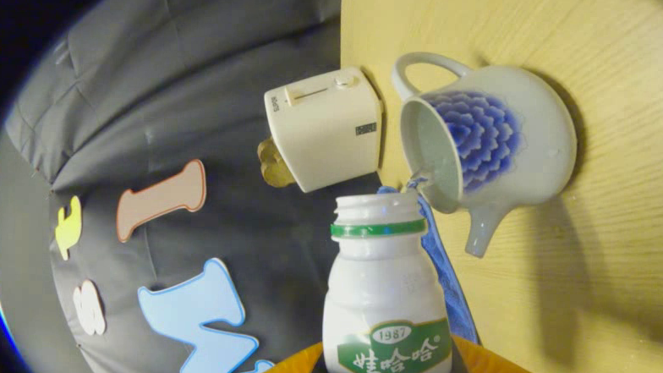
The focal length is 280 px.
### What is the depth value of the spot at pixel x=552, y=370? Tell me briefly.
Somewhere near 12.6 centimetres.

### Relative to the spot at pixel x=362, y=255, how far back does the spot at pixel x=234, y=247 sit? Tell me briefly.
44.8 centimetres farther.

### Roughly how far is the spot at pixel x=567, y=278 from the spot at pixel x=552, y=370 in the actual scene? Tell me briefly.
approx 12.9 centimetres

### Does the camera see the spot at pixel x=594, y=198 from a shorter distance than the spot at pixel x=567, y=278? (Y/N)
Y

